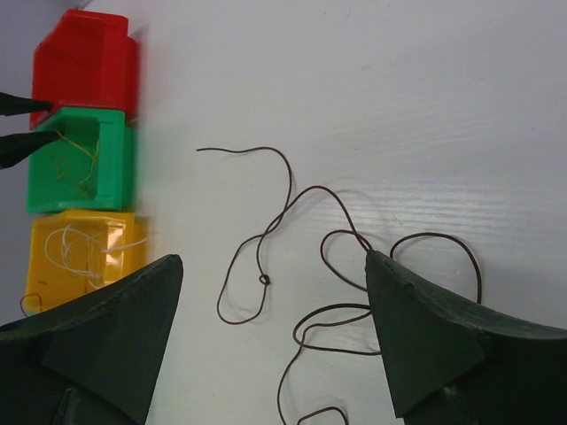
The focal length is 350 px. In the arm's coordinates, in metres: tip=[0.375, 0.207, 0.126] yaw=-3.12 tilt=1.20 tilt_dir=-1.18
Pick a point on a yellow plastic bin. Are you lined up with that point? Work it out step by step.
Yellow plastic bin: at (40, 266)
Spot straight below the gripper: (382, 264)
Gap right in the image ≈ -0.443 m
Gap up in the image ≈ 0.011 m
Image right, in the arm's axes = (cos(yaw), sin(yaw)) = (cos(-3.12), sin(-3.12)) = (-1.000, -0.022)
Image up, in the arm's axes = (-sin(yaw), cos(yaw)) = (0.022, -1.000)
Move = gap right × image right + gap up × image up = -0.443 × (-1.000, -0.022) + 0.011 × (0.022, -1.000) = (0.443, -0.001) m
Target = tip + move = (0.375, 0.207) + (0.443, -0.001) = (0.818, 0.206) m
Distance to move = √(0.443² + (-0.001)²) = 0.443 m
Lined up (within 0.02 m)? 0.443 ≥ 0.02, so no
